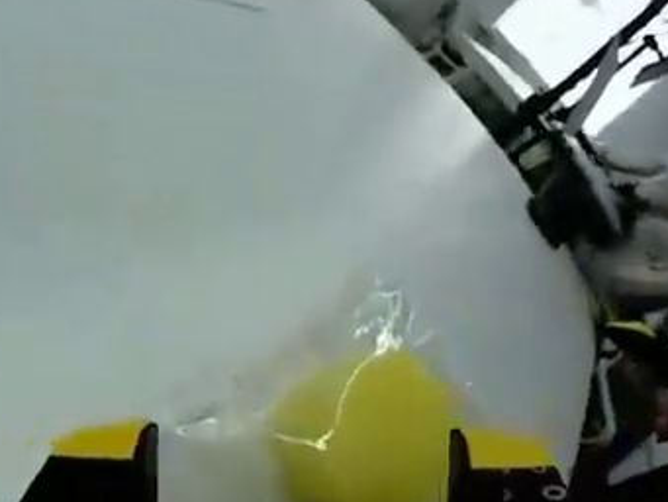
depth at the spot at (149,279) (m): 0.164
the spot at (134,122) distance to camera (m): 0.202
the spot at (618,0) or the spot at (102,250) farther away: spot at (618,0)
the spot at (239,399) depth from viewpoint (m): 0.162
